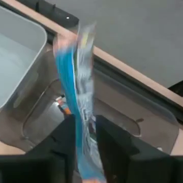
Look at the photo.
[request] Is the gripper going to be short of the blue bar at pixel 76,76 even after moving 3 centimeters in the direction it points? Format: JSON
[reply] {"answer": false}
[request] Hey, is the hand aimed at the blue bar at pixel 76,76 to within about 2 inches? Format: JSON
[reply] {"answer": true}
